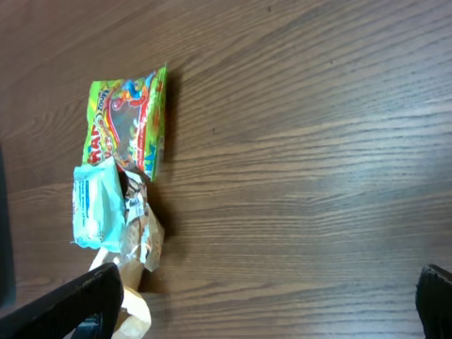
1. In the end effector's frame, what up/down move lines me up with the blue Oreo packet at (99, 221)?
The up/down offset of the blue Oreo packet at (99, 221) from the tool axis, in gripper coordinates, is 16.0 centimeters down.
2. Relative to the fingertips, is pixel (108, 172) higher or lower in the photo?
In the photo, pixel (108, 172) appears higher than the fingertips.
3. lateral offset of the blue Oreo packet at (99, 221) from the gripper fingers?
With respect to the gripper tips, the lateral displacement of the blue Oreo packet at (99, 221) is 22.4 centimeters left.
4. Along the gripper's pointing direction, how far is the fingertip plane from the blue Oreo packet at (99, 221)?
The fingertips would come level with the blue Oreo packet at (99, 221) after a forward move of 26.2 centimeters.
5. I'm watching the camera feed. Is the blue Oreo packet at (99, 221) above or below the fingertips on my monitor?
The blue Oreo packet at (99, 221) appears above the fingertips in the photo.
